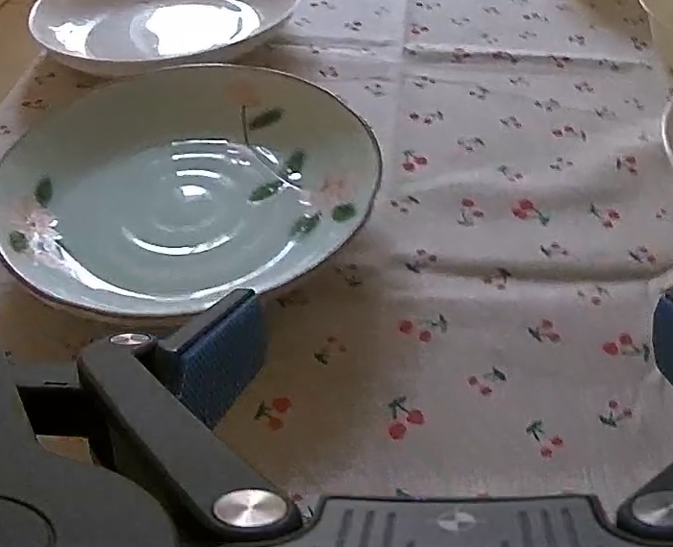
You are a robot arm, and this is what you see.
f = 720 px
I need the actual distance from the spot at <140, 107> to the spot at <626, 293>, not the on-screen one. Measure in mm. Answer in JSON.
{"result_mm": 249}
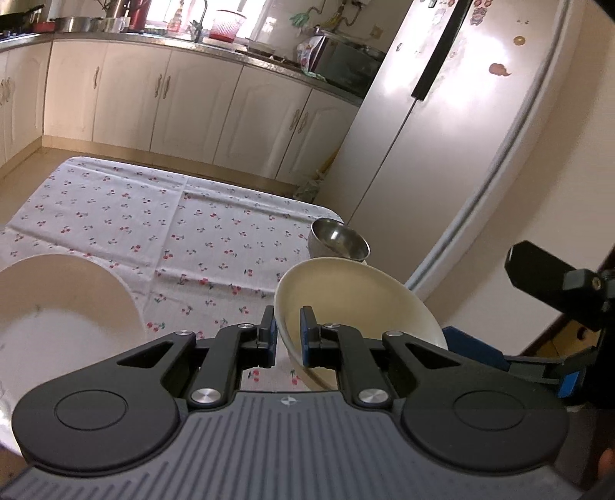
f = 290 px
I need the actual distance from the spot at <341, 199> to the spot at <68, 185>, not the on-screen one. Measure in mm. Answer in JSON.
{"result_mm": 960}
